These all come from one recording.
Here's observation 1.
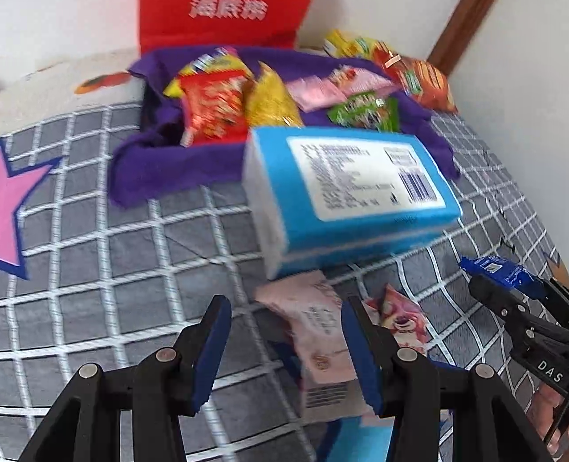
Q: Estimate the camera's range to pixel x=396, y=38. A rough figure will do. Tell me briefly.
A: Depth: 19 inches.
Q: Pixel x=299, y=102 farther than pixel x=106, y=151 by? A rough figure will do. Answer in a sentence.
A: Pixel x=299, y=102 sits 3 inches further back.
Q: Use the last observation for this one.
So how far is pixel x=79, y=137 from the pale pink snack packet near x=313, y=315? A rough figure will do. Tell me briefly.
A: Close to 10 inches.
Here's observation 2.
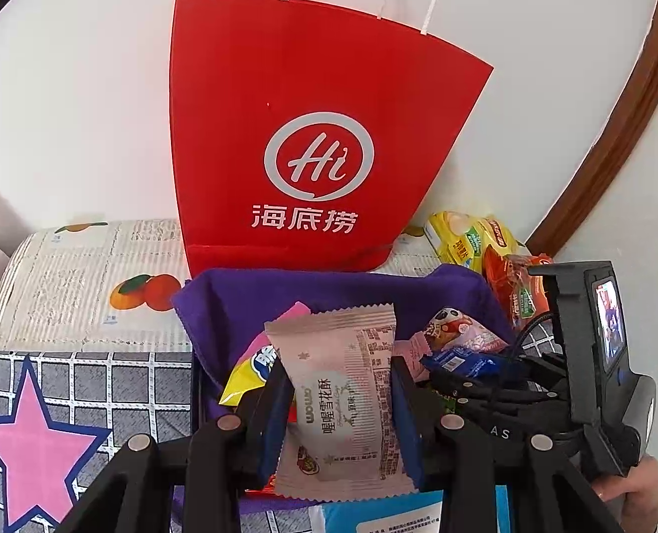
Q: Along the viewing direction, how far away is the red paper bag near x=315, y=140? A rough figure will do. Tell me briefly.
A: Close to 8 inches.
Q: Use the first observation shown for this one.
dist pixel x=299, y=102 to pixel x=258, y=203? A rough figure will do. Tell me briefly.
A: Looks like 7 inches.
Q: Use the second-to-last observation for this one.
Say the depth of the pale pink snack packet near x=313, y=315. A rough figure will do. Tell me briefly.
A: Somewhere near 6 inches.
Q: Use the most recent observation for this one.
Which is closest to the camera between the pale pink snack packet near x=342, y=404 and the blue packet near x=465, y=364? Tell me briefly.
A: the pale pink snack packet
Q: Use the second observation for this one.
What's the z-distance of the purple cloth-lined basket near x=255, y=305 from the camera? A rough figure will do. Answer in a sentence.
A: Its depth is about 11 inches.
